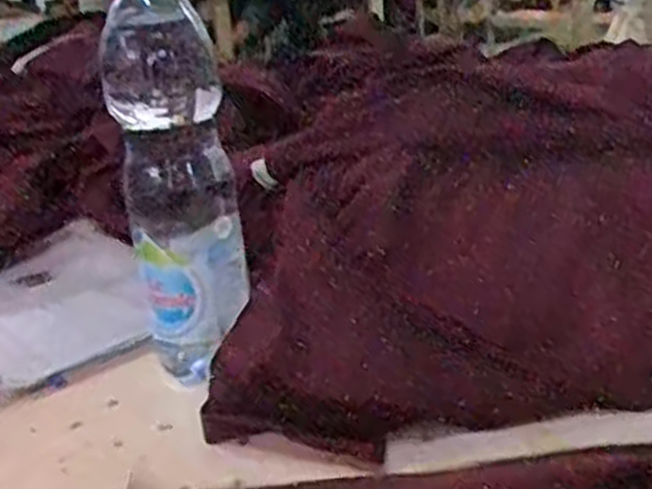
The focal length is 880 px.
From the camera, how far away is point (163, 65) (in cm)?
65.7

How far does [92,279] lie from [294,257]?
0.940 feet

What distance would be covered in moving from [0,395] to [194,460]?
0.210 metres

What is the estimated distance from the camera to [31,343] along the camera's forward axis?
2.784ft

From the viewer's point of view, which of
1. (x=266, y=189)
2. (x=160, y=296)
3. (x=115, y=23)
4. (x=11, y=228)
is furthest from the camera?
(x=11, y=228)

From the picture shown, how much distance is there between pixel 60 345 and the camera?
0.871 metres

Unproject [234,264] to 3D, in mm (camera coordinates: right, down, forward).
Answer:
(-73, 16, 707)

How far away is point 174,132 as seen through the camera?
26.39 inches

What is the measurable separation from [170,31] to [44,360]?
0.376 m

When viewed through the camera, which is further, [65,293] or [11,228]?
[11,228]

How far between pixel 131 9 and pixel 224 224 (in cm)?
17.1

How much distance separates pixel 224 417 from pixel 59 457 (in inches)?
4.73

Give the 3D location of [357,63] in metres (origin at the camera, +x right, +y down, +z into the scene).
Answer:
(0.030, -0.173, 0.848)

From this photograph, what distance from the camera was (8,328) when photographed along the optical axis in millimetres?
832

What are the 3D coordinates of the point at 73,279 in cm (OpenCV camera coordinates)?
(-23.7, 3.3, 84.0)

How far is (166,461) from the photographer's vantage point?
2.075 feet

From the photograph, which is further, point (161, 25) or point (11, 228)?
point (11, 228)

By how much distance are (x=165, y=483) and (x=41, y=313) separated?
282 mm

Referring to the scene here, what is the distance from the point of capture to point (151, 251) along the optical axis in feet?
2.297

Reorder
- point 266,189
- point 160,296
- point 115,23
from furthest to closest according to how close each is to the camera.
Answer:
point 266,189 > point 160,296 > point 115,23

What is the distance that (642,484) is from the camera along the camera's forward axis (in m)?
0.426

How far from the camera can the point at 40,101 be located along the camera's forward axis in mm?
1527

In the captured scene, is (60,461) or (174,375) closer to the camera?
(60,461)
